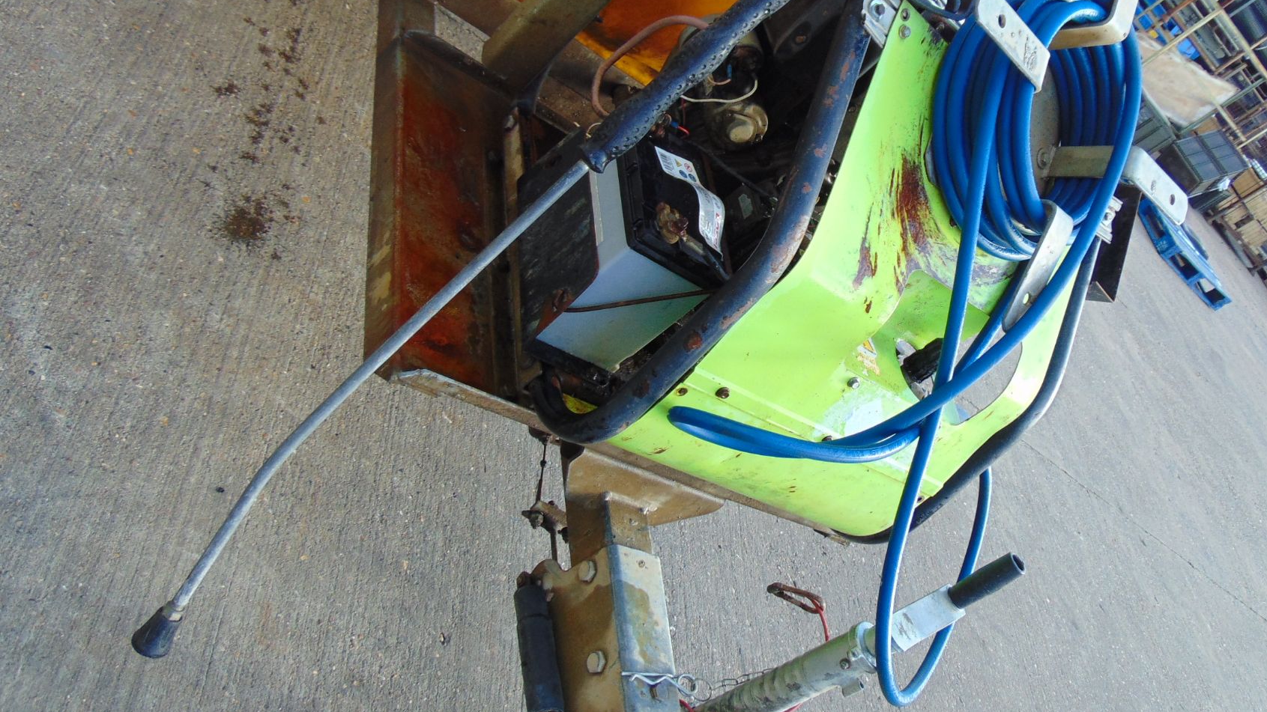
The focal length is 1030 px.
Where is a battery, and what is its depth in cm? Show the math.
Position in the image: (620, 257)
Edges: (534, 354), (703, 162)
Apparent size = sqrt((703 - 534)^2 + (354 - 162)^2) = 256 px
Physical size ≈ 24.7 cm
Depth = focal length * physical size / apparent size = 1030 * 24.7 / 256 = 99.4 cm
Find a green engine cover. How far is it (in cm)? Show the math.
Position in the image: (850, 326)
Edges: (777, 507), (941, 41)
Apparent size = sqrt((941 - 777)^2 + (507 - 41)^2) = 494 px
Physical size ≈ 50.8 cm
Depth = focal length * physical size / apparent size = 1030 * 50.8 / 494 = 105.9 cm
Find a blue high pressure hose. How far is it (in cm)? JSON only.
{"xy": [991, 229], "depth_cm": 108.3}
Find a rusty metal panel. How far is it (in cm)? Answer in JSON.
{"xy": [437, 210], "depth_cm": 110.7}
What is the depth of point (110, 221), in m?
1.238
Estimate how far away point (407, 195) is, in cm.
108.3
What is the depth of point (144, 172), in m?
1.293
